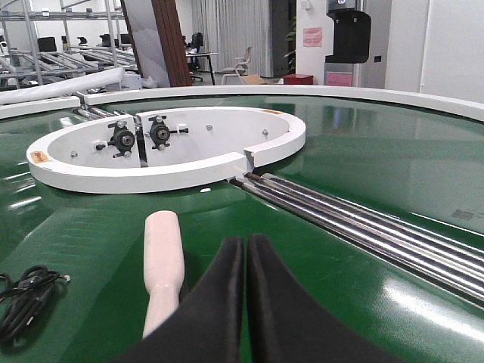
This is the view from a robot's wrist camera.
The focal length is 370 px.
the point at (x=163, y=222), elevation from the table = 5.7 centimetres
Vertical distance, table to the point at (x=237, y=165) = 2.7 centimetres
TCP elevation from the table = 18.6 centimetres
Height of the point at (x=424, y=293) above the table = 0.0 centimetres
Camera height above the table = 25.6 centimetres
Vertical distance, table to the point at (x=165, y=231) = 5.7 centimetres
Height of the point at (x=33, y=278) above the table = 2.2 centimetres
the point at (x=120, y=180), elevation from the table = 3.0 centimetres
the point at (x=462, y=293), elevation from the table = 0.0 centimetres
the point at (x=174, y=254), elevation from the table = 5.7 centimetres
